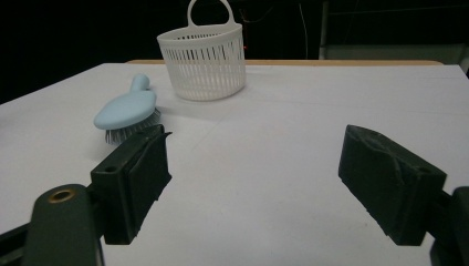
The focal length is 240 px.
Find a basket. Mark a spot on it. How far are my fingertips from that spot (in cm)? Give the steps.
Where the fingertips would meet: pixel (253, 146), depth ~ 11.2 cm
Basket: pixel (202, 59), depth ~ 32.8 cm
Forward = object depth - fingertip depth = 32.8 - 11.2 = 21.6 cm
Right of the fingertips ~ -5.1 cm
Down from the fingertips ~ -10.7 cm
Straight-line distance = sqrt(forward**2 + right**2 + down**2) = sqrt(21.6**2 + (-5.1)**2 + (-10.7)**2) = 24.6 cm
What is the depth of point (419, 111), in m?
0.268
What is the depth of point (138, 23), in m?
1.481
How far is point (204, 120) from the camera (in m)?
0.321
